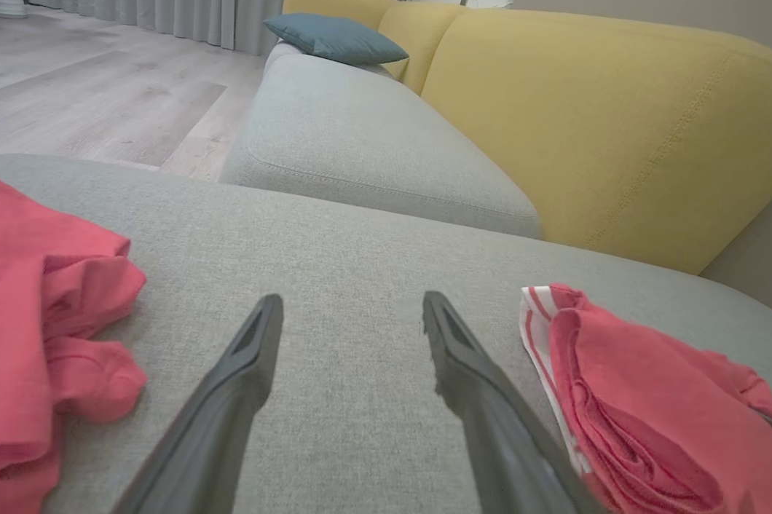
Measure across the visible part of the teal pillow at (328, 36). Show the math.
Physical span ≈ 64.6 cm
Edges: (266, 20), (408, 57)
Span in the image = √((408 - 266)² + (57 - 20)²) = 147 px
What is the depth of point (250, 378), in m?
0.077
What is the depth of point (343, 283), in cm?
24.9
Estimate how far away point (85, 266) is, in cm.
15.1
